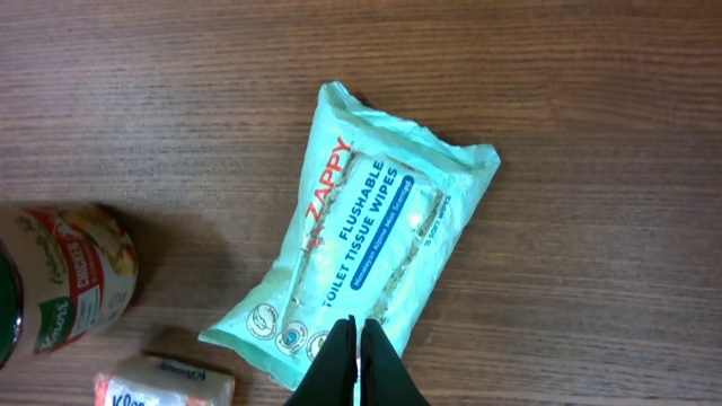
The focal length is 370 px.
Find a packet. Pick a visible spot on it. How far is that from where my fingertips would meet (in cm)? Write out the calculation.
Where the fingertips would meet: pixel (356, 336), depth ~ 9.5 cm
Packet: pixel (392, 187), depth ~ 13.9 cm
Ahead = object depth - fingertip depth = 13.9 - 9.5 = 4.4 cm
Right of the fingertips ~ 1.3 cm
Down from the fingertips ~ -4.0 cm
Straight-line distance = sqrt(ahead**2 + right**2 + down**2) = sqrt(4.4**2 + 1.3**2 + (-4.0)**2) = 6.1 cm
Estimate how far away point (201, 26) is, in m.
0.174
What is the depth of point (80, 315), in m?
0.144
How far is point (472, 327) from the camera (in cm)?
16.6
